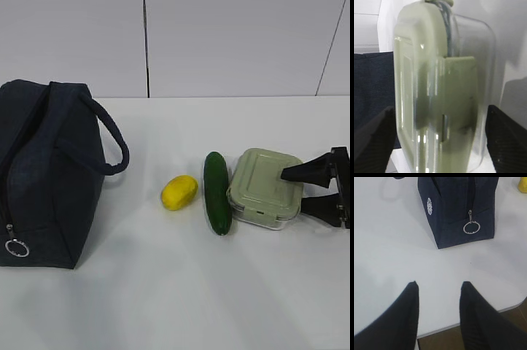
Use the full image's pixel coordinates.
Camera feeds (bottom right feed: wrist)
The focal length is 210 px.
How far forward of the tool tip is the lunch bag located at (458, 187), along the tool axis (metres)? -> approx. 0.217 metres
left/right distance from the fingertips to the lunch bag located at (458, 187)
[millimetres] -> 30 millimetres right
